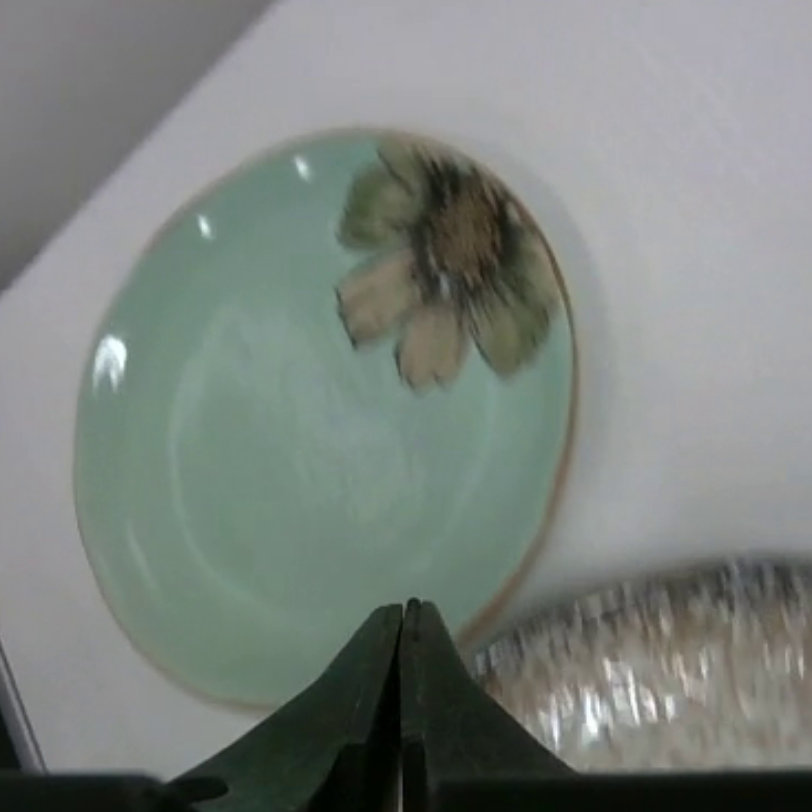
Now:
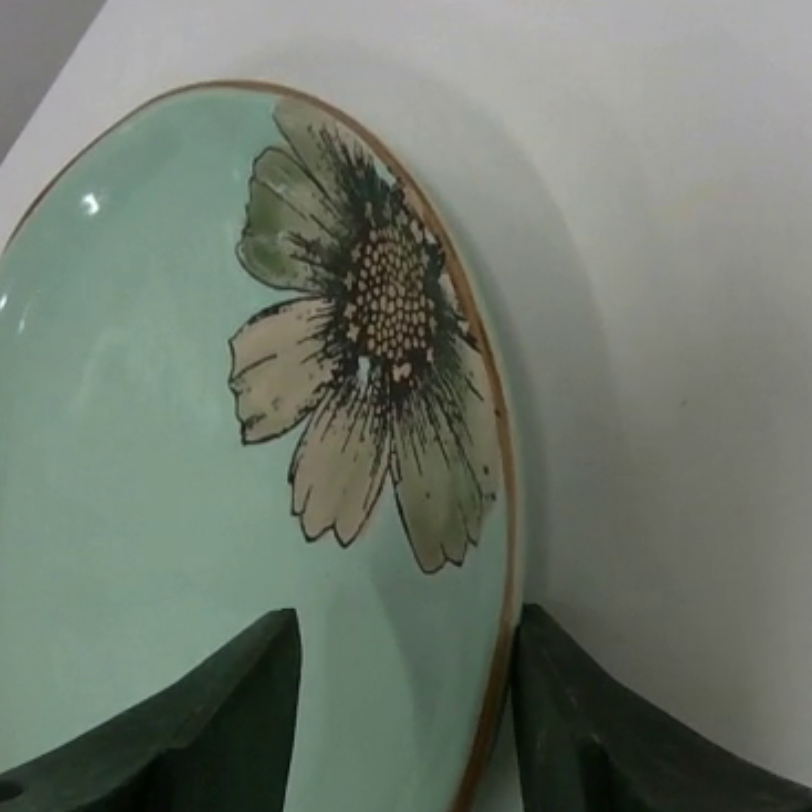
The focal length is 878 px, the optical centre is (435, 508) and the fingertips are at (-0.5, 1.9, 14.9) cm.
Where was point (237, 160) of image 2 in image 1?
[339, 180]
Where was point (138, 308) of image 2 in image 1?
[252, 290]
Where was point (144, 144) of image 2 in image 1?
[257, 181]
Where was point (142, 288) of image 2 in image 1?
[256, 276]
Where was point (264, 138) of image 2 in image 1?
[364, 162]
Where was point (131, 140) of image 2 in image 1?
[245, 179]
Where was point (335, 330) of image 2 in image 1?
[419, 264]
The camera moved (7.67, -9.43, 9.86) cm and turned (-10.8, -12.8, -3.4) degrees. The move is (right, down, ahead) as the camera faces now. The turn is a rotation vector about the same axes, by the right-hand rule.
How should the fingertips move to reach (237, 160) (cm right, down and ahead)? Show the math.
In image 1: (339, 180)
Lens distortion: small
Corrected for the turn = (339, 180) rotated by (10.8, 12.8, 3.4) degrees = (564, -27)
Shift in x = 564 − 237 = 327 px
Pixels from centre = 564 − 435 = 129 px
Depth = (focal length × move right − pixels from centre × move ahead) ÷ shift = (878 × 7.67 − 129 × 9.86) ÷ 327 = (6734.26 − 1271.94) ÷ 327 = 5462.32 ÷ 327 = 16.7 cm
Right of the camera = (x − centre x) × depth ÷ focal length = (237 − 435) × 16.7 ÷ 878 = -3.8 cm
Down from the camera = (y − centre y) × depth ÷ focal length = (160 − 508) × 16.7 ÷ 878 = -6.6 cm
From the fingertips = (right, down, depth) − fingertips = (-3.8, -6.6, 16.7) − (-0.5, 1.9, 14.9) = (-3.3, -8.5, 1.8) cm
If I closed now, would that point be between the fingertips? no
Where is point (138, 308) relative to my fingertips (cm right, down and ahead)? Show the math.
In image 1: (252, 290)
Lens distortion: small
Corrected for the turn = (252, 290) rotated by (10.8, 12.8, 3.4) degrees = (465, 104)
Shift in x = 465 − 138 = 327 px
Pixels from centre = 465 − 435 = 30 px
Depth = (focal length × move right − pixels from centre × move ahead) ÷ shift = (878 × 7.67 − 30 × 9.86) ÷ 327 = (6734.26 − 295.8) ÷ 327 = 6438.46 ÷ 327 = 19.7 cm
Right of the camera = (x − centre x) × depth ÷ focal length = (138 − 435) × 19.7 ÷ 878 = -6.7 cm
Down from the camera = (y − centre y) × depth ÷ focal length = (308 − 508) × 19.7 ÷ 878 = -4.5 cm
From the fingertips = (right, down, depth) − fingertips = (-6.7, -4.5, 19.7) − (-0.5, 1.9, 14.9) = (-6.2, -6.4, 4.8) cm
If I closed now, would that point be between the fingertips? no
